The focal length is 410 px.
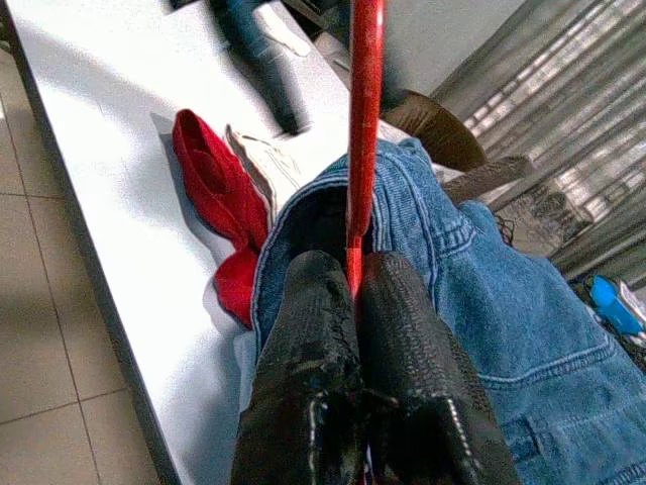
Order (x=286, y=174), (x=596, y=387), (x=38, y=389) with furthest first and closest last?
1. (x=38, y=389)
2. (x=286, y=174)
3. (x=596, y=387)

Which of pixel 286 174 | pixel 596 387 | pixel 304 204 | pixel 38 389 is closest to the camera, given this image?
pixel 304 204

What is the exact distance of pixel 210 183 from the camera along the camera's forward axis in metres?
0.329

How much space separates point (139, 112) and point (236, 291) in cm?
19.4

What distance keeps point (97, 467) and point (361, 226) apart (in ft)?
3.071

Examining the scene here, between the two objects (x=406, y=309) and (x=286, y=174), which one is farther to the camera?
(x=286, y=174)

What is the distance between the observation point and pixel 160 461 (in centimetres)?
19.3

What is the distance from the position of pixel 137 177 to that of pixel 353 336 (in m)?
0.276

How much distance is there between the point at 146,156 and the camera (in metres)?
0.316

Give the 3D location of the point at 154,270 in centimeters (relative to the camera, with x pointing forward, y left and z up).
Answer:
(25.1, 10.4, -2.1)

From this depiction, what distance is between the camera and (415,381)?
0.191 feet

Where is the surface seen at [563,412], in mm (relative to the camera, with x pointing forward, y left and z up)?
(242, -144, -105)

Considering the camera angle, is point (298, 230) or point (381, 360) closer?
point (381, 360)

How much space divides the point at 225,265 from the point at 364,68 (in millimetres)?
234

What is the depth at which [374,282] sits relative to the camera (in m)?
0.080

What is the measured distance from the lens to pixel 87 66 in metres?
0.346

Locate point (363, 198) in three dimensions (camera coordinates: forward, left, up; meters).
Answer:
(0.073, -0.007, 0.007)

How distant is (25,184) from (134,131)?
92.0cm

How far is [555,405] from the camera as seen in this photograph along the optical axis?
24.0 centimetres

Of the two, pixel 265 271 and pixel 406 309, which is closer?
pixel 406 309

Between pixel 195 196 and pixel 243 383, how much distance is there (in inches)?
5.90

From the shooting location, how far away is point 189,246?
28.3 centimetres

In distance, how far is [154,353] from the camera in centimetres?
21.6
